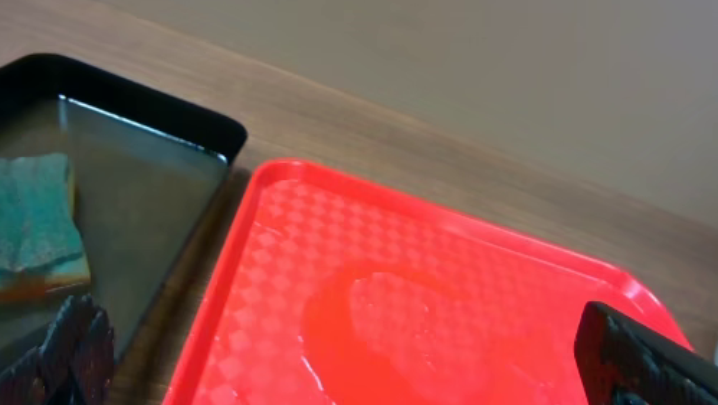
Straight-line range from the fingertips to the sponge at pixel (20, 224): 0.242 m.
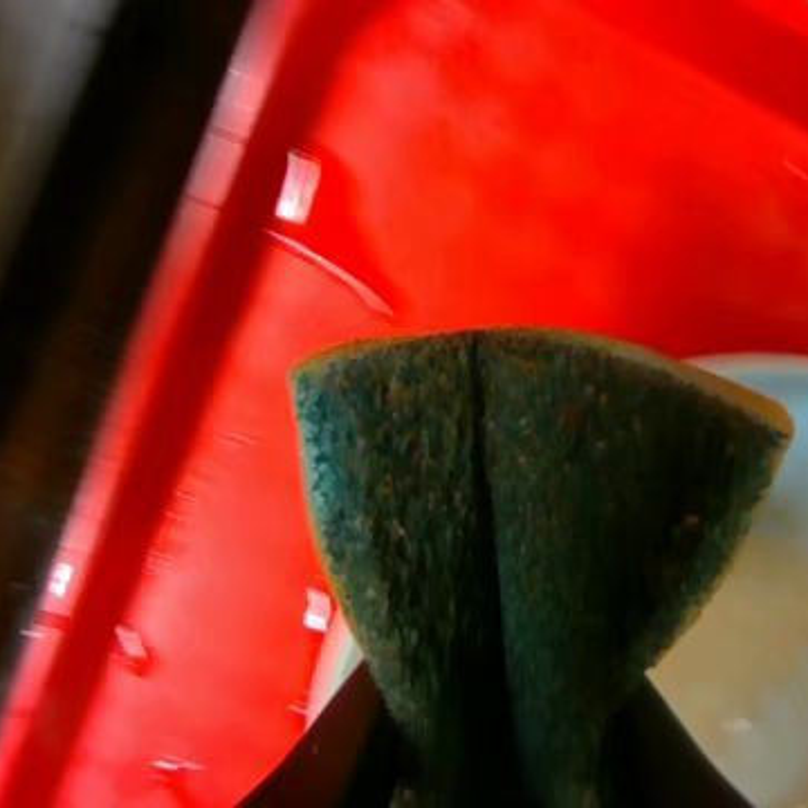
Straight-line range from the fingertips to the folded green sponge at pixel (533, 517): 0.038 m.
